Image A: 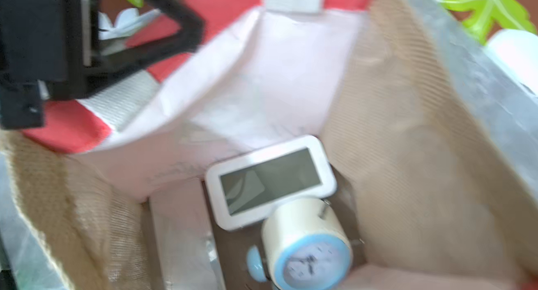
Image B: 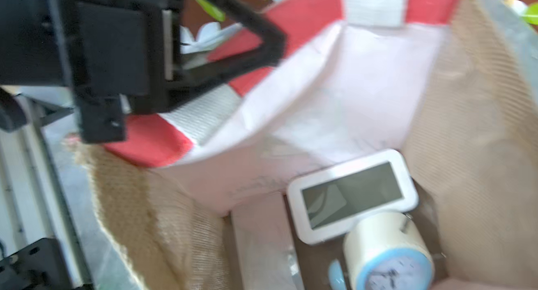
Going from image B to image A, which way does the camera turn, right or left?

right

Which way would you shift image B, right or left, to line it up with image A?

left

